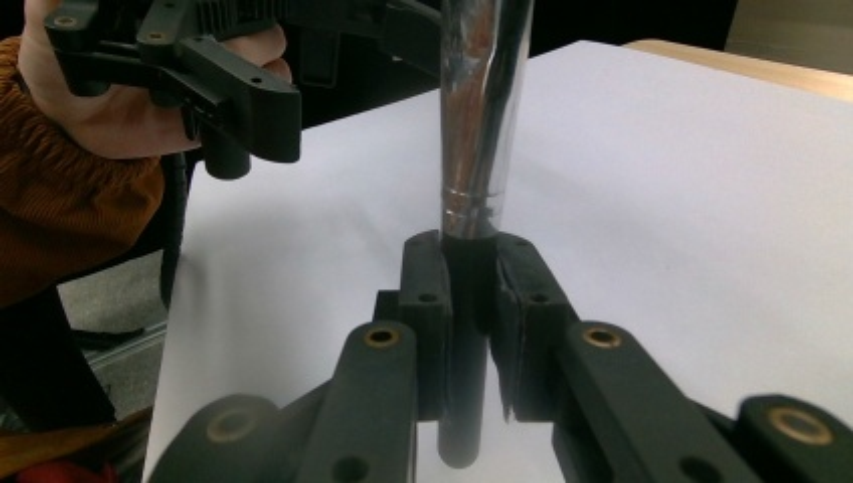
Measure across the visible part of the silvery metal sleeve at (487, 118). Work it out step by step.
Physical size ≈ 1.1 cm
Edge pixels: (444, 117), (514, 120)
Apparent size = sqrt((514 - 444)^2 + (120 - 117)^2) = 70 px
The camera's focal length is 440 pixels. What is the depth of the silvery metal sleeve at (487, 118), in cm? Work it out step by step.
Distance from the camera = focal length * physical size / apparent size = 440 * 1.1 / 70 = 6.9 cm
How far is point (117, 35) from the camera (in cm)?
16.6
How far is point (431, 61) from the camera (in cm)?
19.6
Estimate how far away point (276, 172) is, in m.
0.43
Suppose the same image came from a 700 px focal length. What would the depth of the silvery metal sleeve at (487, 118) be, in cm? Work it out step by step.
Distance from the camera = focal length * physical size / apparent size = 700 * 1.1 / 70 = 11.0 cm
